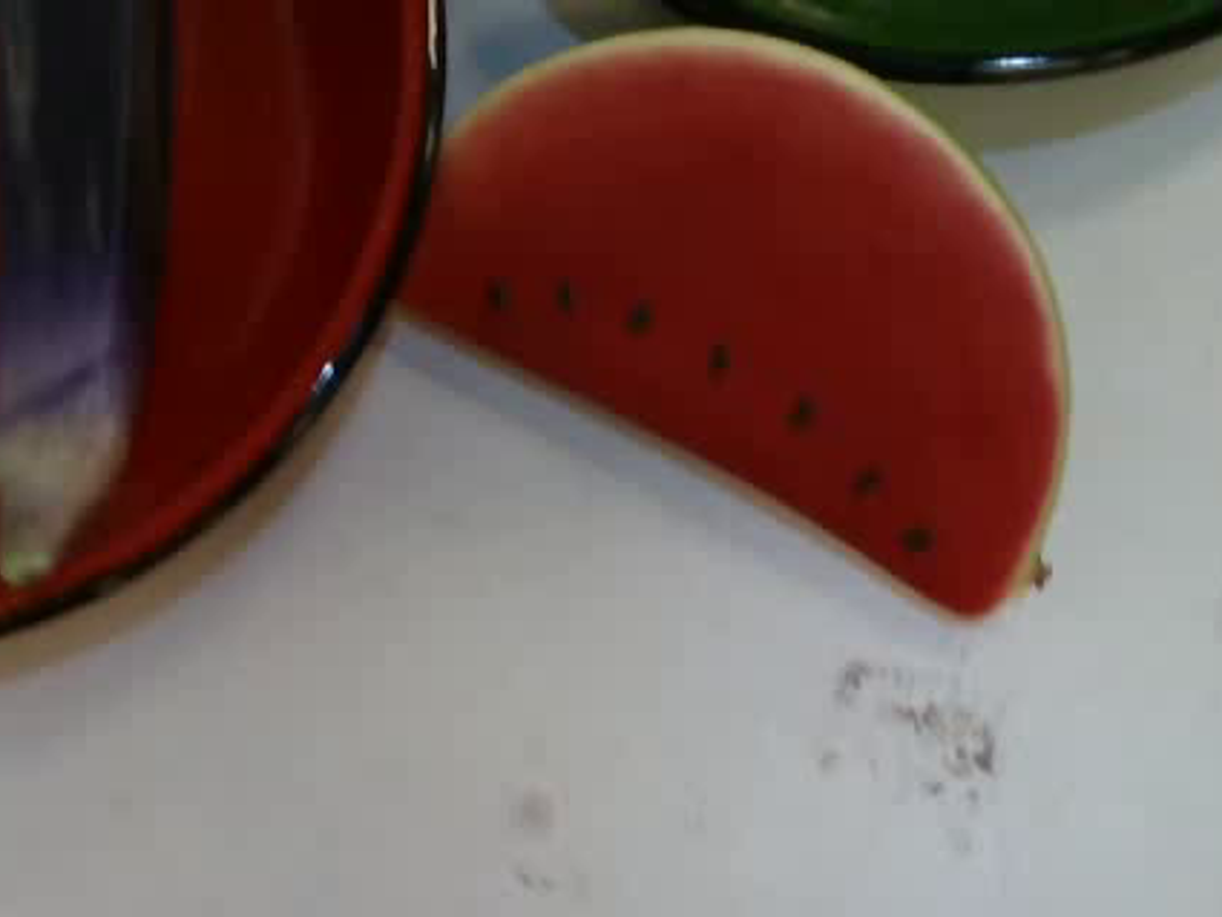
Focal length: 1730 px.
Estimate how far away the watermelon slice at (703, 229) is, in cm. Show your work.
Actual size ≈ 12.4 cm
Opposite edges: (483, 107), (1064, 429)
Size in the image = √((1064 − 483)² + (429 − 107)²) = 664 px
Distance = focal length × actual size ÷ size in the image = 1730 × 12.4 ÷ 664 = 32.3 cm
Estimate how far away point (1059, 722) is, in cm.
34.7
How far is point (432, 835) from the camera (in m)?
0.360
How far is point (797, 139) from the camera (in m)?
0.311
